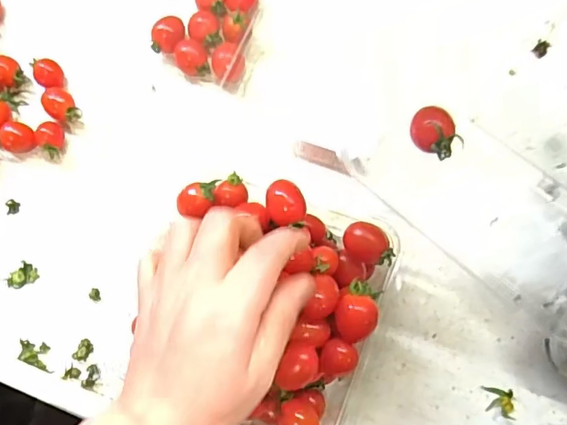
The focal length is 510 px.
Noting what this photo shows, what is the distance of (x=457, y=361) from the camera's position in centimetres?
38.5

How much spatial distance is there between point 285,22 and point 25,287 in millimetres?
308

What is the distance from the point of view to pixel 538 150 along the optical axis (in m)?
0.289

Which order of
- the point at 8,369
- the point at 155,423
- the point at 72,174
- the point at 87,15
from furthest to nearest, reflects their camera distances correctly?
the point at 87,15, the point at 72,174, the point at 8,369, the point at 155,423

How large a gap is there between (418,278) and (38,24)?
399 mm

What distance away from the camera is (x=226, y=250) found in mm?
264

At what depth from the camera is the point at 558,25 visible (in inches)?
10.10

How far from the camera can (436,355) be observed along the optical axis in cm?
38.5

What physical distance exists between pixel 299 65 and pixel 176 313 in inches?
10.15

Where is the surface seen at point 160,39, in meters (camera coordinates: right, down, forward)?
(-0.106, -0.144, 0.439)

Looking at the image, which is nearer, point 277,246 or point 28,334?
point 277,246

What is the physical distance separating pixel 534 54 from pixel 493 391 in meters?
0.233

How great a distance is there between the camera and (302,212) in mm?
338

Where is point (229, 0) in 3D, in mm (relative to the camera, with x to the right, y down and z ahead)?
(-49, -174, 446)

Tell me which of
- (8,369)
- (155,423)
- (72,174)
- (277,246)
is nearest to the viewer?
(155,423)

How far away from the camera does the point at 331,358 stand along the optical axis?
327 millimetres

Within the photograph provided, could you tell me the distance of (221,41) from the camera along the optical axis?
1.450 ft

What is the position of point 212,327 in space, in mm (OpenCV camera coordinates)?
(-35, 57, 242)

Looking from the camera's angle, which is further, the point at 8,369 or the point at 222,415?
the point at 8,369

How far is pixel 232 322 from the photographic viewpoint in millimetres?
243

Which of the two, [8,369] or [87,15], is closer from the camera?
[8,369]

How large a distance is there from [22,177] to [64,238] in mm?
67

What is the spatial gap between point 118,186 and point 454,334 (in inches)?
11.46
